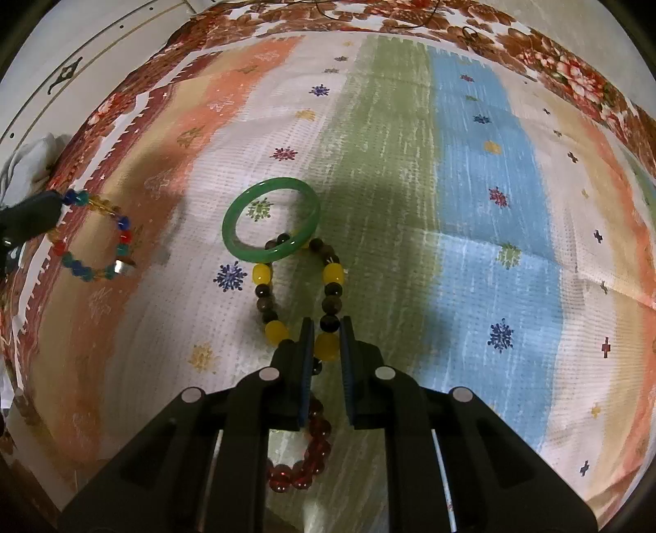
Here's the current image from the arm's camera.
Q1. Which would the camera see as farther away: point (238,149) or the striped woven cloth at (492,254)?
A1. Point (238,149)

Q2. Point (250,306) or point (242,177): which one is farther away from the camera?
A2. Point (242,177)

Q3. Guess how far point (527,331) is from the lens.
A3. Around 131 millimetres

